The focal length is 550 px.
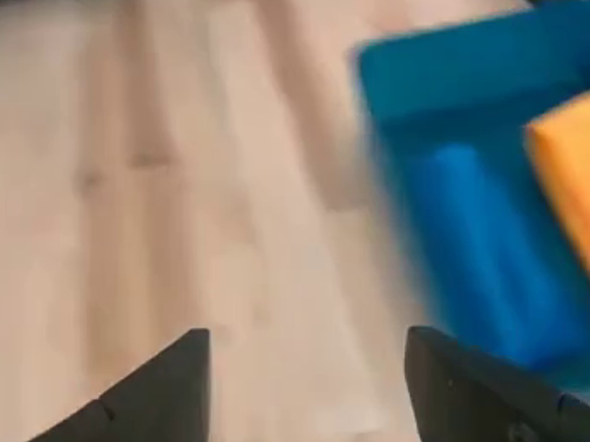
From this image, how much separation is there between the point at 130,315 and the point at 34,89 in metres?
0.251

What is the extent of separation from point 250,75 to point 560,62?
8.98 inches

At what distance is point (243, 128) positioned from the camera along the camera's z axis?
424 mm

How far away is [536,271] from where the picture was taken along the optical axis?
0.965 ft

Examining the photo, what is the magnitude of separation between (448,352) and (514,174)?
313 mm

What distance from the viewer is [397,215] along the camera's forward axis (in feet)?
1.208

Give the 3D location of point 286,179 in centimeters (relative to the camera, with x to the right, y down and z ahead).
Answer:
(-0.7, -2.9, 39.3)

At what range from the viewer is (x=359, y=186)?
384 mm

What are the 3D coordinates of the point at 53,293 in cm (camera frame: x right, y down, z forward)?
(-16.3, 4.9, 35.9)

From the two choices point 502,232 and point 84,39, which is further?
point 84,39

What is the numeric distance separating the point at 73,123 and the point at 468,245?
0.325 meters

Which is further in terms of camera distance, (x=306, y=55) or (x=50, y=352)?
(x=306, y=55)

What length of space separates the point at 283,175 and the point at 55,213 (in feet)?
0.559

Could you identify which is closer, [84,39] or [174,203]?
[174,203]

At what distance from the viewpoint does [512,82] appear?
0.416m

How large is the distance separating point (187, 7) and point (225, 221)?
0.245 metres

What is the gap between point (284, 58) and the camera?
0.463 meters

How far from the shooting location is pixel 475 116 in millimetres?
407

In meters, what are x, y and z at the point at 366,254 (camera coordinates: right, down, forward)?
(0.044, 0.021, 0.354)

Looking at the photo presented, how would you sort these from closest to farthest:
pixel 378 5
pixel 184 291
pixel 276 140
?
pixel 184 291 < pixel 276 140 < pixel 378 5

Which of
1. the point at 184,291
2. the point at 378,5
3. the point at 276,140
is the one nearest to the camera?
the point at 184,291

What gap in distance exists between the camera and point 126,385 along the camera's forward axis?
7.5 centimetres

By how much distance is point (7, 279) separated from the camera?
36.8cm
